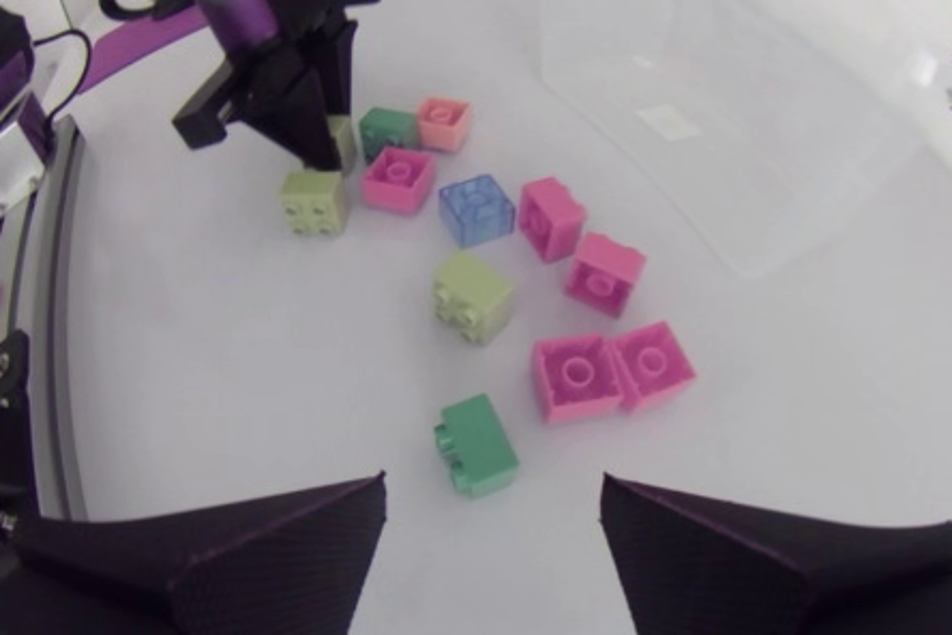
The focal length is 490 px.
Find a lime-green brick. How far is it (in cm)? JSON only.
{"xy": [316, 202], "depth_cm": 23.0}
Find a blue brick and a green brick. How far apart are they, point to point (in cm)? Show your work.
Blue brick: pixel (479, 207), depth: about 24.6 cm
Green brick: pixel (468, 436), depth: about 17.9 cm
Offset in the image plane: about 10.8 cm
Depth offset = 24.6 - 17.9 = 6.7 cm
Distance = sqrt(offset in the image plane^2 + depth offset^2) = sqrt(10.8^2 + 6.7^2) = 12.7 cm
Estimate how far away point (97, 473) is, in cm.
18.4
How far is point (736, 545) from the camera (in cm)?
5.9
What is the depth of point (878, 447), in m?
0.216
